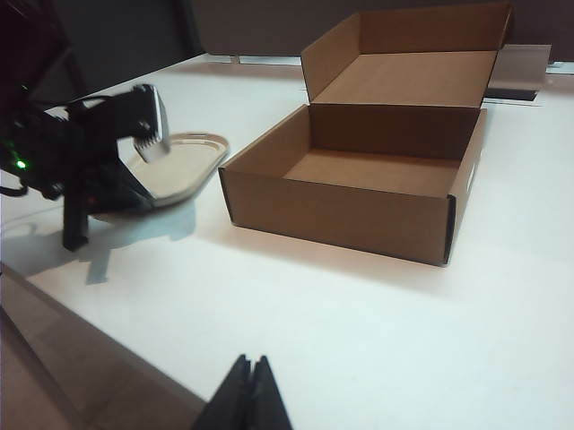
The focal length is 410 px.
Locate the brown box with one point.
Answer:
[359, 206]

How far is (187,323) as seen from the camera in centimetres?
30.4

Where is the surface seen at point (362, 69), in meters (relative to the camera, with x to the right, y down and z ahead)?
(0.099, -0.202, 0.572)

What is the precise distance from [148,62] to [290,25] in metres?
2.232

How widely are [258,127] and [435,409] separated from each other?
0.486 m

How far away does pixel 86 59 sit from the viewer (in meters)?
2.428

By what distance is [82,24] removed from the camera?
2359 mm

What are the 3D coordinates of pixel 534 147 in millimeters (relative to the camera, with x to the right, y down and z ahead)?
(273, -75, 462)

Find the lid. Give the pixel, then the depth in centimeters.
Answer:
(184,161), 54.3 centimeters

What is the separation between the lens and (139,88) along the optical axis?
34.1 centimetres

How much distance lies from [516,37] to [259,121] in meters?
0.424

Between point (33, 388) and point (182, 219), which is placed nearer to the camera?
point (182, 219)

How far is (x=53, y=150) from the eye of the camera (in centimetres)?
32.8

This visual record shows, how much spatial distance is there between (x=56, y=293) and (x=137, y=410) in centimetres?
84.3

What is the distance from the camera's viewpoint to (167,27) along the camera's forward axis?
283.7 cm

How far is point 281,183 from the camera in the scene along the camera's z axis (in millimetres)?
339

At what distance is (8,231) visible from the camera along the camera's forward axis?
45.8 centimetres

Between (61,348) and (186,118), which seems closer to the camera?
(186,118)

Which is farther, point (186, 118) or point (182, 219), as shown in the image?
point (186, 118)
